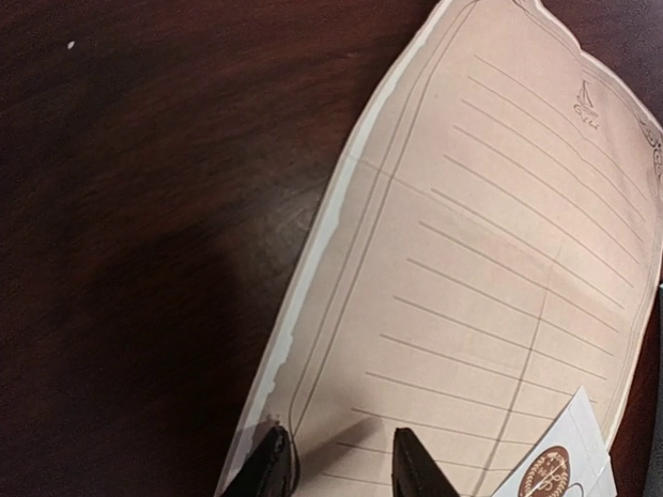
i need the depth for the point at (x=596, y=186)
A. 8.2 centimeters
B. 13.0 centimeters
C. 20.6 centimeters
B
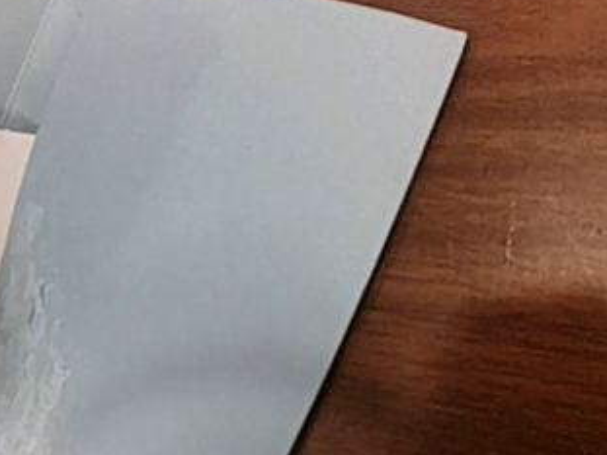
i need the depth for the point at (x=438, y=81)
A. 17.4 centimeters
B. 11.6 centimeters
B
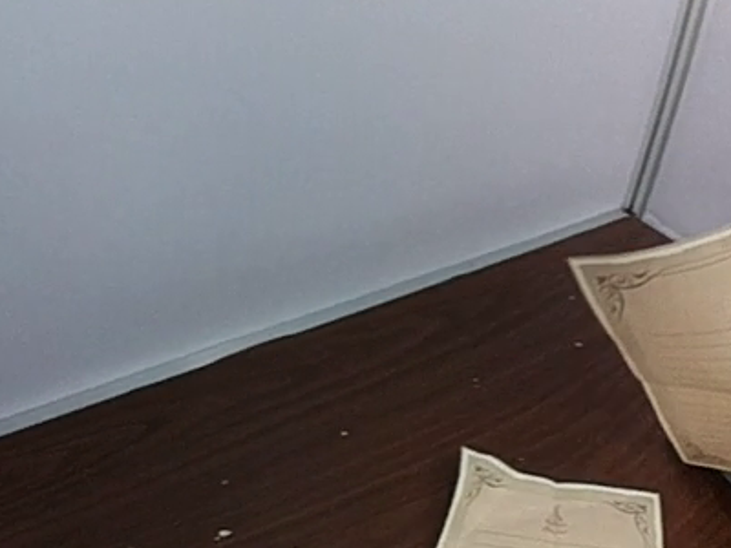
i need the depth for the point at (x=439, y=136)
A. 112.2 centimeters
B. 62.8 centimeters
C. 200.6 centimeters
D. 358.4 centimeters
B
